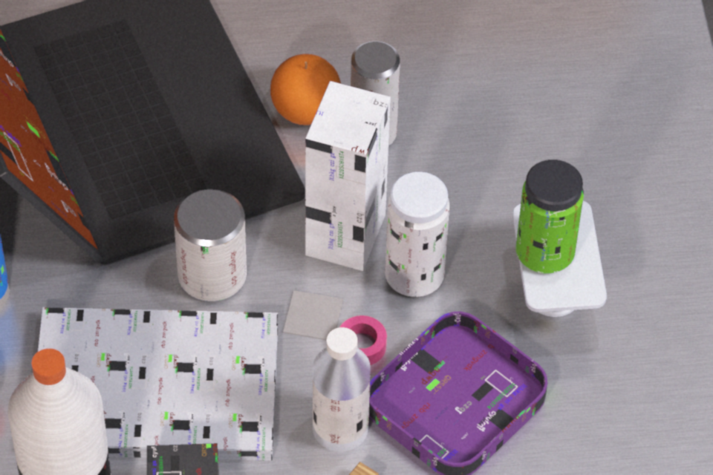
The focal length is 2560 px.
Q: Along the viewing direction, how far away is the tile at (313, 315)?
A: Roughly 2.73 m.
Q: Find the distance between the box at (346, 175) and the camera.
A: Depth: 2.64 m.
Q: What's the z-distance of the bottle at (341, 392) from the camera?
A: 2.54 m.
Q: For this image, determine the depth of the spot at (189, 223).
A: 2.66 m from the camera.
